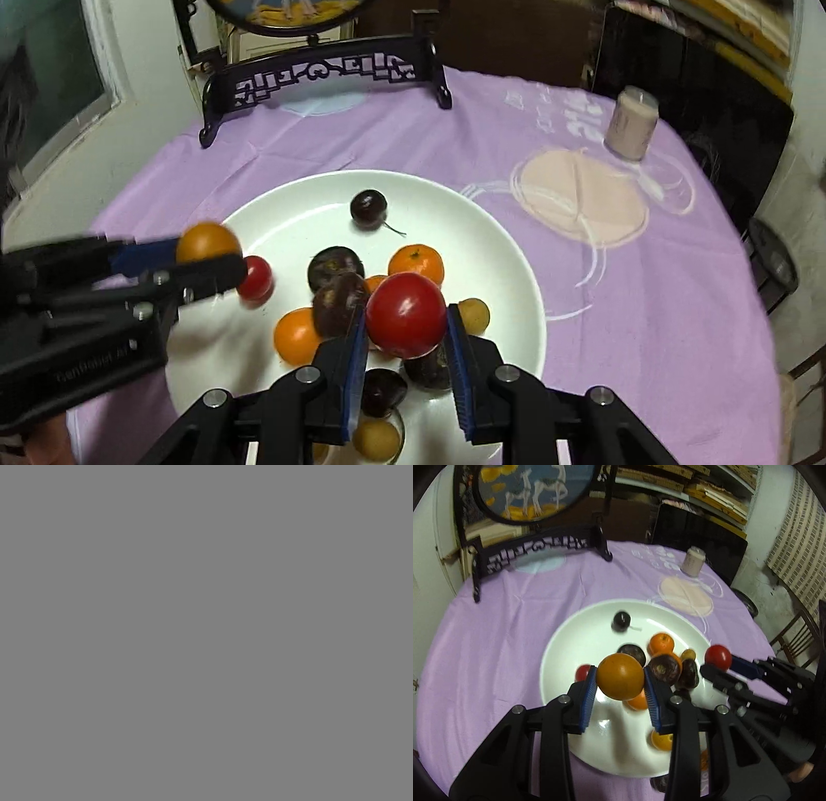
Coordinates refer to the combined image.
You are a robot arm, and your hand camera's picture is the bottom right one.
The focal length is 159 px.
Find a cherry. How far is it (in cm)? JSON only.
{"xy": [621, 620], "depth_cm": 23.8}
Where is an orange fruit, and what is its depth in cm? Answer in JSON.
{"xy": [621, 679], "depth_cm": 9.8}
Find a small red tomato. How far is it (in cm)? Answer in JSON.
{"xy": [582, 672], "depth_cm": 17.3}
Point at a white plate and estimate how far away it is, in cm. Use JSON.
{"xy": [568, 646], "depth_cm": 20.5}
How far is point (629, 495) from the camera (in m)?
0.821
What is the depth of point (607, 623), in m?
0.250
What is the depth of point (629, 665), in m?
0.103
